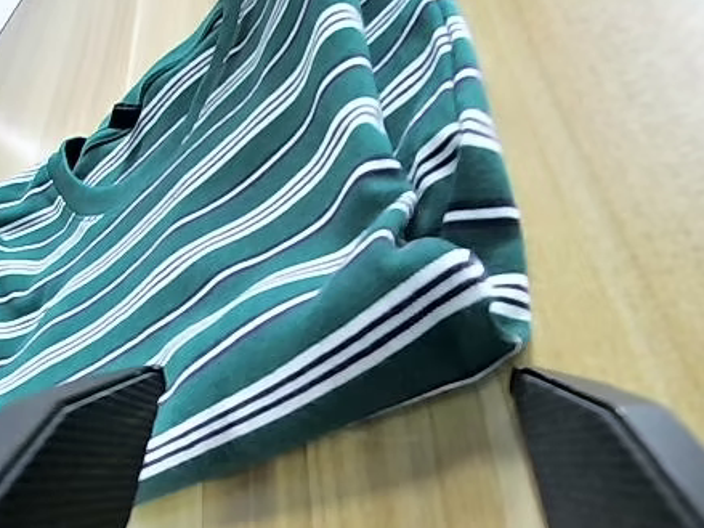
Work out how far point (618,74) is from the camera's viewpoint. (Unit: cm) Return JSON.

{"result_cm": 11.8}

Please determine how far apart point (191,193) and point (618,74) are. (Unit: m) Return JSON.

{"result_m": 0.142}

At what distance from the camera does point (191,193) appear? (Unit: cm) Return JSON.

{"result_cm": 19.0}

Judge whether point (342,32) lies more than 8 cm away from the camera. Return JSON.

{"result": true}

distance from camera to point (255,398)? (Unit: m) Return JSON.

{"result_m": 0.110}

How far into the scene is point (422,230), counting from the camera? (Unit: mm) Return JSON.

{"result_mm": 114}

